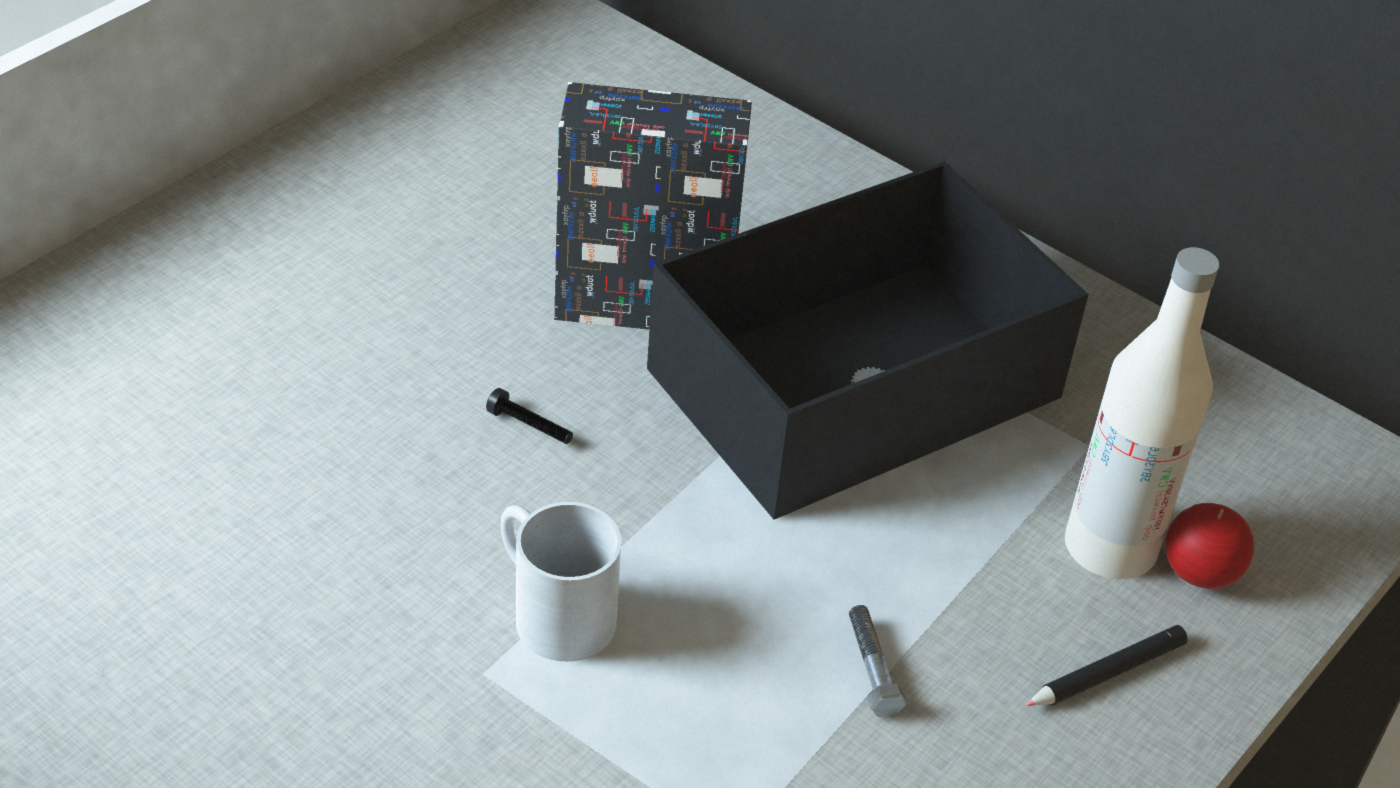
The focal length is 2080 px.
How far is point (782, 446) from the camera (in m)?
1.62
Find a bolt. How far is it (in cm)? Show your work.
Position in the image: (525, 416)
Edges: (488, 397), (571, 438)
Span in the image = √((571 − 488)² + (438 − 397)²) = 93 px
Real span ≈ 8.0 cm
Depth = focal length × real span ÷ span in the image = 2080 × 8.0 ÷ 93 = 178.9 cm
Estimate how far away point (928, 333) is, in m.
1.85
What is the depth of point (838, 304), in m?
1.87
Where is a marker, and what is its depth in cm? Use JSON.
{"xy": [1110, 666], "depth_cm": 157.4}
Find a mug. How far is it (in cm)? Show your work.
Position in the image: (559, 602)
Edges: (561, 502), (561, 660)
Span in the image = 660 − 502 = 158 px
Real span ≈ 11.8 cm
Depth = focal length × real span ÷ span in the image = 2080 × 11.8 ÷ 158 = 155.3 cm
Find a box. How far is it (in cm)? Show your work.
Position in the image: (640, 192)
Edges: (557, 200), (739, 219)
Span in the image = √((739 − 557)² + (219 − 200)²) = 183 px
Real span ≈ 15.3 cm
Depth = focal length × real span ÷ span in the image = 2080 × 15.3 ÷ 183 = 173.9 cm
